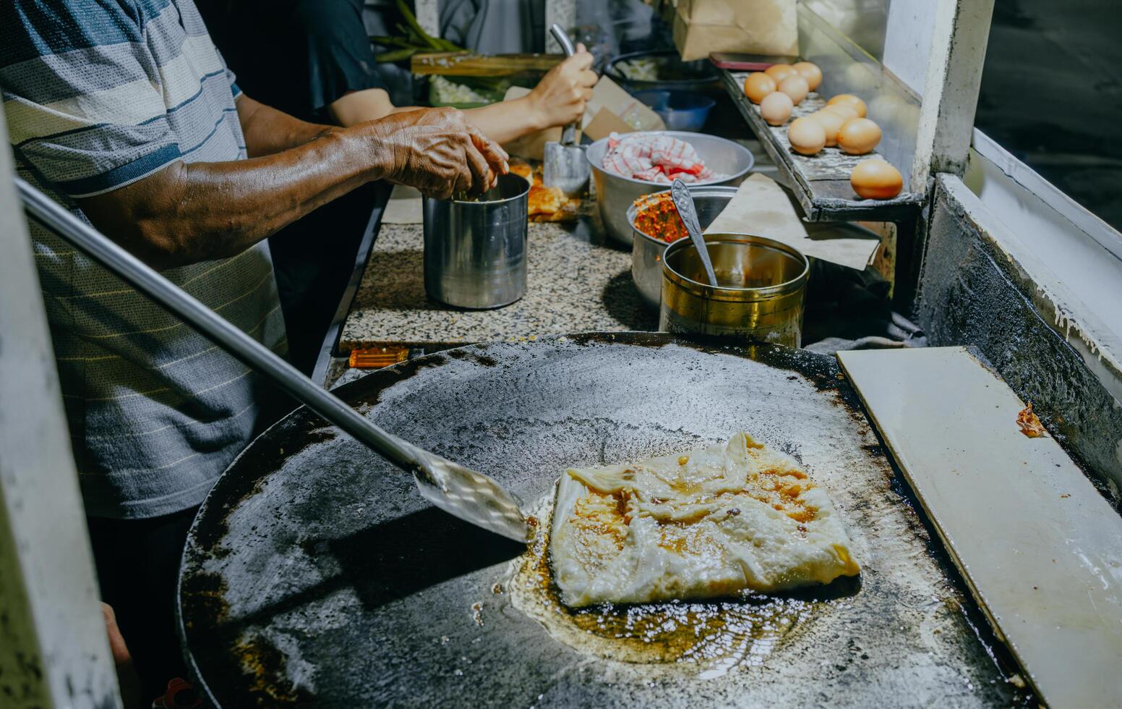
In this picture, how far from the camera is the metal tray of eggs at (823,145), in cm? 136.9 cm.
The brass pot at (738,290): less than 190 cm from camera? Write 1 for yes and 0 for no. 1
So how far away from us is the spot at (935,164) in this picture, in cm? 120.8 cm.
How far is the frying pastry at (693,527) from me, looking through this camera, in cm? 89.4 cm.
Can you tell how far the spot at (782,315) is from the camera, in cm? 108.3 cm.
Say how far the stainless steel bowl at (633,189) is from the metal tray of eggs at (823,145). (Unit: cm) 23.7 cm.
Estimate the distance between the camera and the spot at (790,399). (Unit: cm) 101.0 cm.
